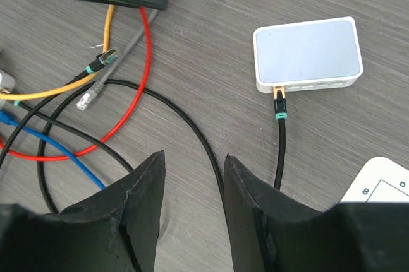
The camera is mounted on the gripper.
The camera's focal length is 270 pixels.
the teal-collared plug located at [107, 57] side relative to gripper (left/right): Left.
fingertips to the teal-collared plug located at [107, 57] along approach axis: 0.19 metres.
